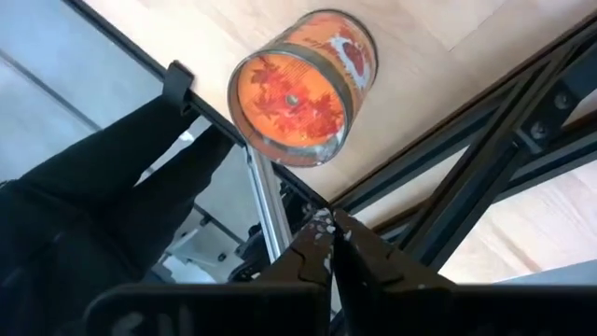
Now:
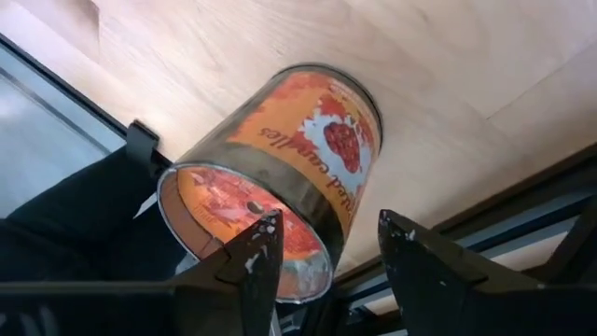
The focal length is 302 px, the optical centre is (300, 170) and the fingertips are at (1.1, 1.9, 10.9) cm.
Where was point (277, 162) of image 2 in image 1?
[317, 54]
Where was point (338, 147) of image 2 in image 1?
[351, 57]
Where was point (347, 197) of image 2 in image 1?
[356, 87]
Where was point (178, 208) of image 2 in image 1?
[236, 104]
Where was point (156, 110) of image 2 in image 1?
[195, 51]
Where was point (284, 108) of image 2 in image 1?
[316, 30]
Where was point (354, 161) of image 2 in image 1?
[360, 70]
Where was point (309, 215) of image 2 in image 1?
[337, 84]
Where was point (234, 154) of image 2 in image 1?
[291, 47]
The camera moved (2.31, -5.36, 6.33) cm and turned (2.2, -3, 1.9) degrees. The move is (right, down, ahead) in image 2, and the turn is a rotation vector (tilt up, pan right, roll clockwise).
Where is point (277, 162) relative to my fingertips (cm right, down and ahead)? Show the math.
Match in image 1: (317, 54)
Lens distortion: small
With the camera's turn undone = (317, 54) rotated by (-2.2, 3, -1.9) degrees = (329, 66)
Shift in y = 66 - 162 = -96 px
Pixels from centre = 66 - 170 = -104 px
Depth = (focal length * move down - pixels from centre * move ahead) / shift = (302 * (-5.36) - (-104) * 6.33) / (-96) = (-1618.72 - (-658.32)) / (-96) = -960.4 / (-96) = 10.0 cm
Right of the camera = (x - centre x) * depth / focal length = (277 - 300) * 10.0 / 302 = -0.8 cm
Down from the camera = (y - centre y) * depth / focal length = (162 - 170) * 10.0 / 302 = -0.3 cm
Offset = (right, down, depth) - fingertips = (-0.8, -0.3, 10.0) - (1.1, 1.9, 10.9) = (-1.9, -2.2, -0.9) cm
Between the fingers? no
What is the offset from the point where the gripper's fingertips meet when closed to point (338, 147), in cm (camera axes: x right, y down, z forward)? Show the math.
Match in image 1: (351, 57)
Lens distortion: small
With the camera's turn undone = (351, 57) rotated by (-2.2, 3, -1.9) degrees = (363, 67)
Shift in y = 67 - 147 = -80 px
Pixels from centre = 67 - 170 = -103 px
Depth = (focal length * move down - pixels from centre * move ahead) / shift = (302 * (-5.36) - (-103) * 6.33) / (-80) = (-1618.72 - (-651.99)) / (-80) = -966.73 / (-80) = 12.1 cm
Right of the camera = (x - centre x) * depth / focal length = (338 - 300) * 12.1 / 302 = 1.5 cm
Down from the camera = (y - centre y) * depth / focal length = (147 - 170) * 12.1 / 302 = -0.9 cm
Offset = (right, down, depth) - fingertips = (1.5, -0.9, 12.1) - (1.1, 1.9, 10.9) = (0.4, -2.8, 1.2) cm
Between the fingers? no
